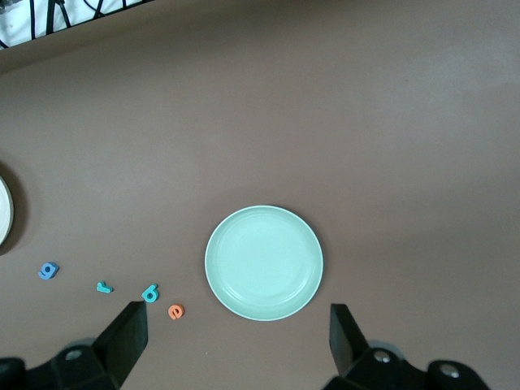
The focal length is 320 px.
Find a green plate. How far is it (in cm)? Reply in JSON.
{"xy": [265, 262], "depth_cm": 54.6}
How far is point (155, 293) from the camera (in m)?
0.563
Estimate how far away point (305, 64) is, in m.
0.520
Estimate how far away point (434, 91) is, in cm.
50.9
